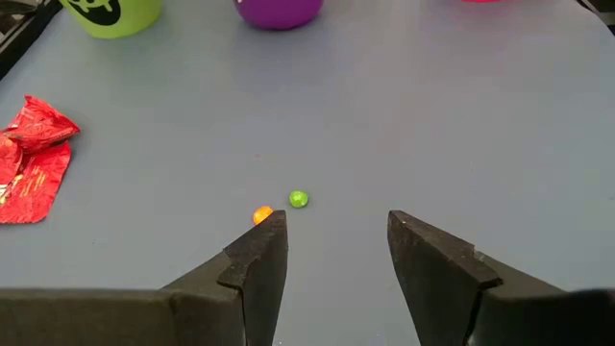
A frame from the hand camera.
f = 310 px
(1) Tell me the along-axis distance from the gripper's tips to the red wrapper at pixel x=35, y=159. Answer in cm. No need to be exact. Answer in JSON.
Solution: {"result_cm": 18}
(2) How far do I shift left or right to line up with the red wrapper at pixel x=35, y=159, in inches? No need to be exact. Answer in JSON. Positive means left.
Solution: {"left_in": 11}
